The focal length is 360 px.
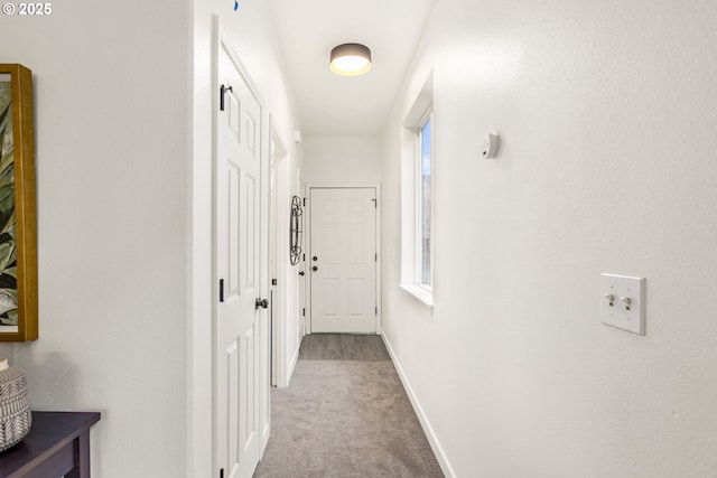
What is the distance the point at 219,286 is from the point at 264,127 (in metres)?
1.17

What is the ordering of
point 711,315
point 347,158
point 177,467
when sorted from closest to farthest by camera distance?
1. point 711,315
2. point 177,467
3. point 347,158

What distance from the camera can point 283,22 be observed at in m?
2.35

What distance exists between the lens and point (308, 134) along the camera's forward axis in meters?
4.70

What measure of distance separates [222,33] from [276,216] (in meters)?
1.73

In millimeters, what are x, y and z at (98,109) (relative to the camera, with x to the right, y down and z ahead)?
(-806, -402, 1113)

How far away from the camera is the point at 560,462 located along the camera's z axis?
36.0 inches

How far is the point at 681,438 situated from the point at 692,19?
69 cm

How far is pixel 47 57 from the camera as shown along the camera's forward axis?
3.65 ft

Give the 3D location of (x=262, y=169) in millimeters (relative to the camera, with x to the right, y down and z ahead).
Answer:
(-544, -395, 2043)

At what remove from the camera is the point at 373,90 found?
3389 millimetres

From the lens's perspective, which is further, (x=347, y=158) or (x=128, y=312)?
(x=347, y=158)

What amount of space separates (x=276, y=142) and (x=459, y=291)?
1776 millimetres

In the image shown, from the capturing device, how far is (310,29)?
242 cm

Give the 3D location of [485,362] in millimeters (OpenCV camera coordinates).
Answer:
(490, 475, 1387)

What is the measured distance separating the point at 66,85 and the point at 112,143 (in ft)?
0.75

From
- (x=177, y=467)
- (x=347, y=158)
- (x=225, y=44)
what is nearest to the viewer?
(x=177, y=467)

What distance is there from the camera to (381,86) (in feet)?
10.9

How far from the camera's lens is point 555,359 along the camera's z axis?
0.94 meters

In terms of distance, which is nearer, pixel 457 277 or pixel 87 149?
pixel 87 149

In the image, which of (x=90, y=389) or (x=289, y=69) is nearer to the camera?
(x=90, y=389)

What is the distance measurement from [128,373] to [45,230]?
51 cm

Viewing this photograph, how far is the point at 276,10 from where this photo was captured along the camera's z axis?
222 cm
